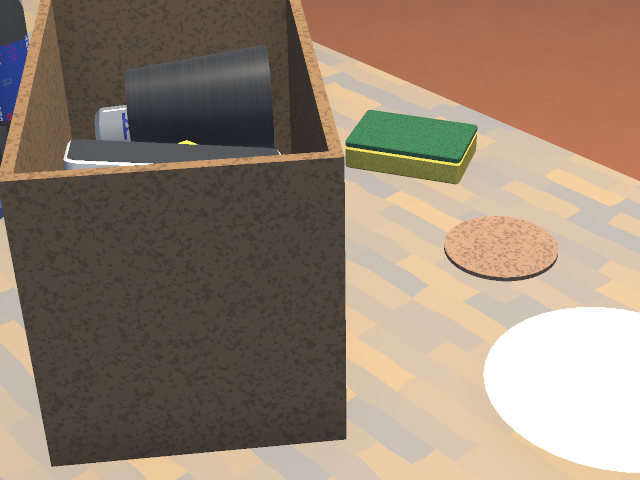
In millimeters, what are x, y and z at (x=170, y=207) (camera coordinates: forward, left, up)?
(687, 88, 19)

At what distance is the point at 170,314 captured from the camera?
2.390 ft

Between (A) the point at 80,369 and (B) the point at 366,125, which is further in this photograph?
(B) the point at 366,125

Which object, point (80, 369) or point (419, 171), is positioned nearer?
point (80, 369)

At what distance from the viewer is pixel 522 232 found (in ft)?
3.326

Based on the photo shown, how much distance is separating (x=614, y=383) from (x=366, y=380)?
7.03 inches

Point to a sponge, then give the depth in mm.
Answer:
[411,146], 1099 mm

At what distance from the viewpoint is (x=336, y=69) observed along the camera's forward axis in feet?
4.328

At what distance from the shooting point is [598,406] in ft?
2.688

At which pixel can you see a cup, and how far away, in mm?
(203, 100), 820 mm

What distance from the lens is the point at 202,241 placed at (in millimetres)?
703

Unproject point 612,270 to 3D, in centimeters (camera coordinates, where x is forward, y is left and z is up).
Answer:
(96.9, -24.3, -2.5)

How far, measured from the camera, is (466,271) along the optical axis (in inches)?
38.14

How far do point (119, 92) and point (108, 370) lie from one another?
298 mm

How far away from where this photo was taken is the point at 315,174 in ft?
2.254

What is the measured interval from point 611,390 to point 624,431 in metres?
0.043

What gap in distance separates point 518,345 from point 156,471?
0.919 ft

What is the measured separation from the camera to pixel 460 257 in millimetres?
982

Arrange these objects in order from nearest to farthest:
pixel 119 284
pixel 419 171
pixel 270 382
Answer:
pixel 119 284 < pixel 270 382 < pixel 419 171
